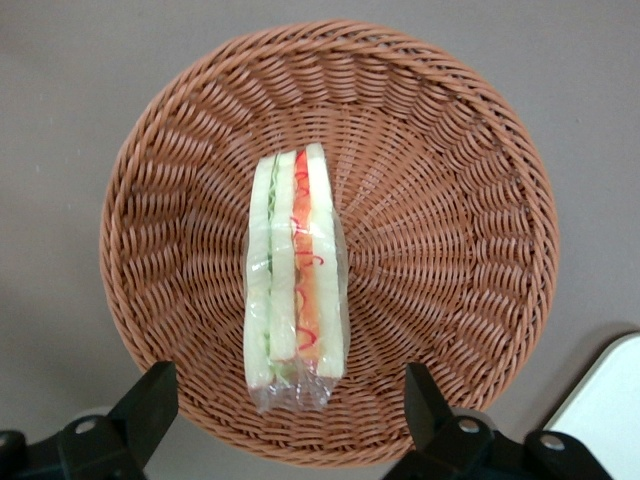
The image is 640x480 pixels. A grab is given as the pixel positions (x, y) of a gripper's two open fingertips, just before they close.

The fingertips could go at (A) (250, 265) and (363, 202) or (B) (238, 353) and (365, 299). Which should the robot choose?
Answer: B

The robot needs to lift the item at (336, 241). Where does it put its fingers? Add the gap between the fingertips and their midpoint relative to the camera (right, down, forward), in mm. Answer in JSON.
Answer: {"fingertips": [[232, 307], [362, 281]], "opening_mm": 72, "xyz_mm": [-14, 26, 207]}

